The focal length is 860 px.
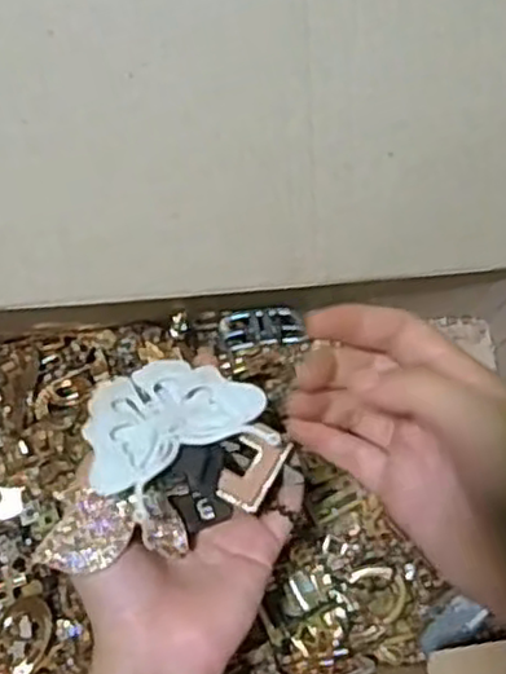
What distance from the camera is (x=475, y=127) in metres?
0.410

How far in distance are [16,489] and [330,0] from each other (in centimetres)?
30.8

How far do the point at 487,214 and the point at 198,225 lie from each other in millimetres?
144

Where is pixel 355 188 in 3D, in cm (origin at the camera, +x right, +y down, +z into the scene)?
(5.0, -7.3, 42.0)

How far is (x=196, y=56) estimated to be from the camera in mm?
396

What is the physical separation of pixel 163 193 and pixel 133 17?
0.081m

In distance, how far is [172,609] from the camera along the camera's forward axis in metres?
0.350

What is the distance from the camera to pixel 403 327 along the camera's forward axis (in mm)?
324

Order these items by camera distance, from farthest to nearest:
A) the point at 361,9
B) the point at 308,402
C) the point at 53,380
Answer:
1. the point at 53,380
2. the point at 361,9
3. the point at 308,402

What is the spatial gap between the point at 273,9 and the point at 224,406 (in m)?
0.183

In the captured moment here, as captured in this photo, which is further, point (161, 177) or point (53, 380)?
point (53, 380)

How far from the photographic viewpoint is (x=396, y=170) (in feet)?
1.371

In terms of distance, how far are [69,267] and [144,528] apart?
5.65 inches

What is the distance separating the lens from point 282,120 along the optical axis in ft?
1.343

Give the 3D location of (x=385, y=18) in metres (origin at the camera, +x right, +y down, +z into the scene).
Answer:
(0.061, -0.147, 0.395)

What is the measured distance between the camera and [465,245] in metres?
0.431

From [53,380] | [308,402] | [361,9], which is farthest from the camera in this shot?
[53,380]

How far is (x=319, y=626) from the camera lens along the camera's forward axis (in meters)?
0.453

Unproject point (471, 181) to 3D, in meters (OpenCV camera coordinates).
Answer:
(0.108, -0.077, 0.421)

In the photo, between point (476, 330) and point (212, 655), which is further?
point (476, 330)

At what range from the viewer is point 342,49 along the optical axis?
400 millimetres

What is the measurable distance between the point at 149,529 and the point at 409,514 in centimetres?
10.8

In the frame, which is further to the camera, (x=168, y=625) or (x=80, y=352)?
(x=80, y=352)
